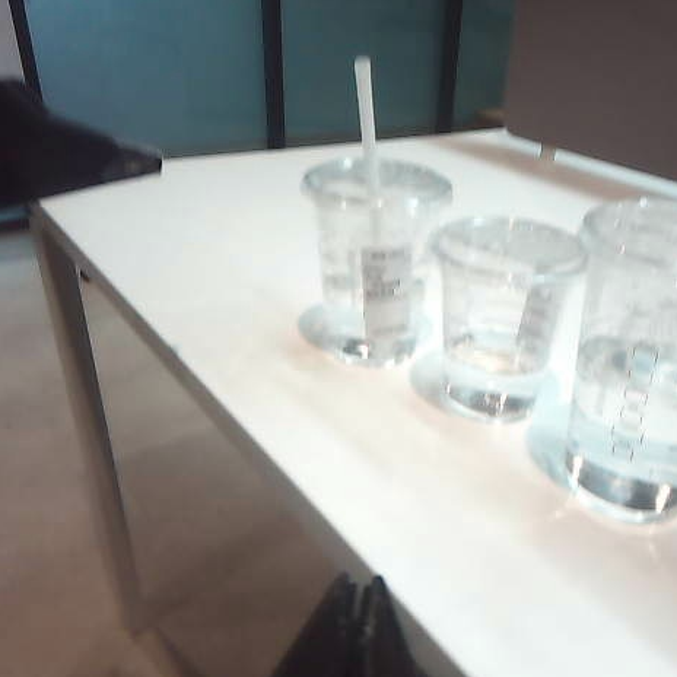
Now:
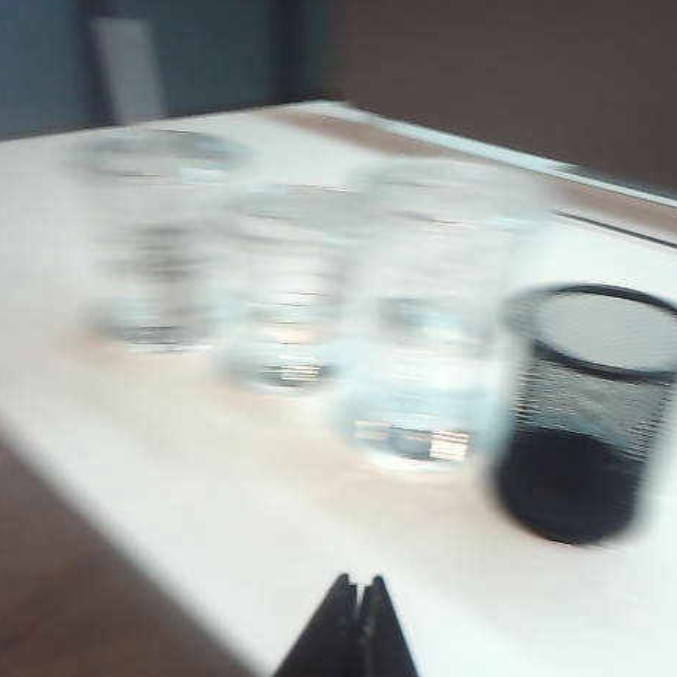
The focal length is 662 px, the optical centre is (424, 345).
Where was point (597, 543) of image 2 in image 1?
out of view
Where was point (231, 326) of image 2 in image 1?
[427, 346]
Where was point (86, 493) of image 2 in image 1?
[305, 496]
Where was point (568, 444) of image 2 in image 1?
out of view
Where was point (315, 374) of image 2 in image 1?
[515, 405]
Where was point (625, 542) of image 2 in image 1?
out of view
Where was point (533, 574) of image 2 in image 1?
out of view
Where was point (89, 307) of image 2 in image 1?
[302, 317]
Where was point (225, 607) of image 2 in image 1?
[431, 629]
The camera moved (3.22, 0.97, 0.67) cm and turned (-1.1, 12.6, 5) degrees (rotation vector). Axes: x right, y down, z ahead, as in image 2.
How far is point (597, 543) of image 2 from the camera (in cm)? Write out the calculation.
In image 1: out of view, so can't triangulate
Depth: about 31.1 cm
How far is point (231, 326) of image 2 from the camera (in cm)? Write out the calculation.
In image 1: (427, 346)
Lens distortion: small
Without the rotation = (427, 346) rotated by (1.1, -12.6, -5) degrees = (279, 339)
Shift in x = 279 - 231 = 48 px
Pixels from centre = 279 - 424 = -145 px
Depth = (focal length * move right - pixels from centre * move ahead) / shift = (662 * 3.22 - (-145) * 0.67) / 48 = (2131.64 - (-97.15)) / 48 = 2228.79 / 48 = 46.4 cm
